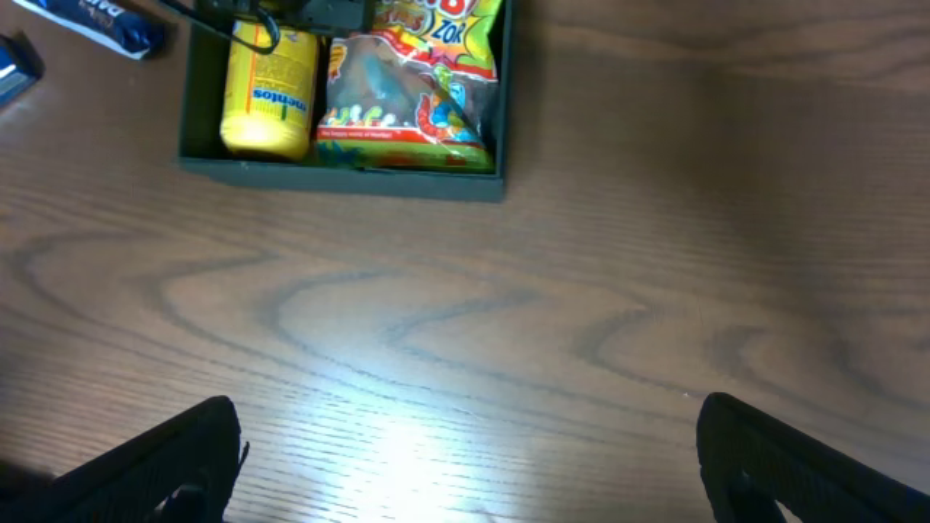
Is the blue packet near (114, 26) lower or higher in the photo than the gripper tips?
Higher
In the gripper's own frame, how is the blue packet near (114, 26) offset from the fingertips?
Left by 25.9 centimetres; up by 8.5 centimetres; forward by 31.2 centimetres
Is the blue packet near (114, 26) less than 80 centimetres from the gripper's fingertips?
Yep
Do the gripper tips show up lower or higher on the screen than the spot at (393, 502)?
Higher
